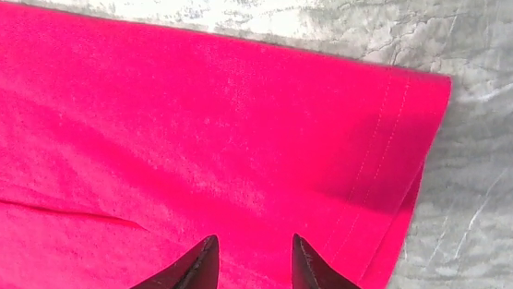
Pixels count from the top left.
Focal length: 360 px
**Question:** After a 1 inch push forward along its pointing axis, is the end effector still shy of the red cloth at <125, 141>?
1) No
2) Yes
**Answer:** 2

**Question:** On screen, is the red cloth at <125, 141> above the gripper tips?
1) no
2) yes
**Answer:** 2

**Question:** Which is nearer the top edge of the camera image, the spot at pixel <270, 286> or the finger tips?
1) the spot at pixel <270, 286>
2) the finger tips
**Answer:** 2

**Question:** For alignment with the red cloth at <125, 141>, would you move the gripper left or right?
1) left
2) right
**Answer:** 1

